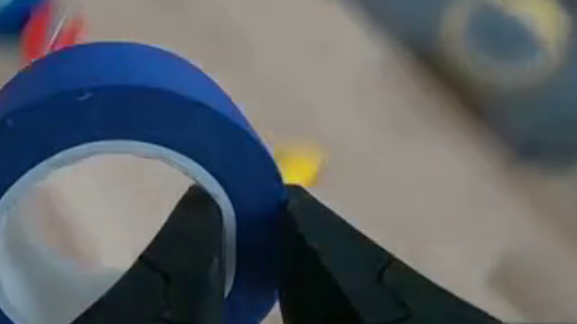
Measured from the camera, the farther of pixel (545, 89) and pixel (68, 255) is pixel (545, 89).
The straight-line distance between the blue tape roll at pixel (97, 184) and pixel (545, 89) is 237mm.
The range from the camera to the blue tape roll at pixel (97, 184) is 268mm.
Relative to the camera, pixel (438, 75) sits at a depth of 319mm.
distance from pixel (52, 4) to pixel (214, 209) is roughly 257mm
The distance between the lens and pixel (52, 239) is 255mm.
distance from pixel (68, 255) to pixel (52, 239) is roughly 11mm
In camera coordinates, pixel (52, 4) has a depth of 300mm.
